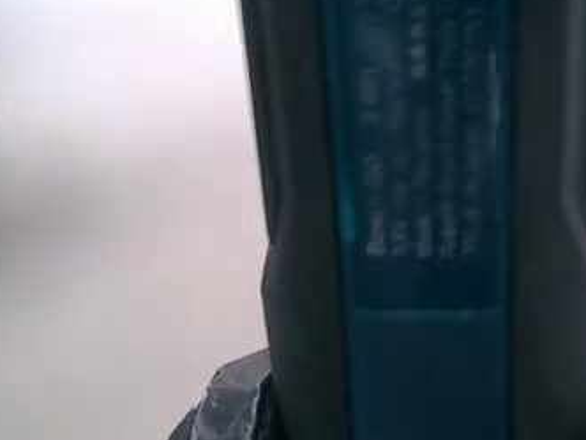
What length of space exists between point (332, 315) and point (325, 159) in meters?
0.014

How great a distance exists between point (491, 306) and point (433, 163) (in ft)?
0.043

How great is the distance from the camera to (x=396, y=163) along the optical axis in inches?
2.26

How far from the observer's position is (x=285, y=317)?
6.6 cm

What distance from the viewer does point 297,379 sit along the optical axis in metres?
0.066

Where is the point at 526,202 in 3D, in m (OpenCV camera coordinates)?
(0.020, -0.002, 0.057)

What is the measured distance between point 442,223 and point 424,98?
0.010 m

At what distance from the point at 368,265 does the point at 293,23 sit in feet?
0.069

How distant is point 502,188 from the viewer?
56 mm

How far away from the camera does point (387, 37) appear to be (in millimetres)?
56

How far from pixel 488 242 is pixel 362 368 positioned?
0.016 m

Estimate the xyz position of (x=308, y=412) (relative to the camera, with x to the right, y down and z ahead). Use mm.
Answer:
(1, 19, 66)

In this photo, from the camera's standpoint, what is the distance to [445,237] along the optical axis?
0.188 ft

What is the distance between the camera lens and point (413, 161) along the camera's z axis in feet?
0.187

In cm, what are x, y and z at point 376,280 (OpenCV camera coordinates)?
(0.7, 0.5, 5.9)

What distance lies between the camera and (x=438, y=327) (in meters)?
0.059

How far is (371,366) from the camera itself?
6.1 centimetres
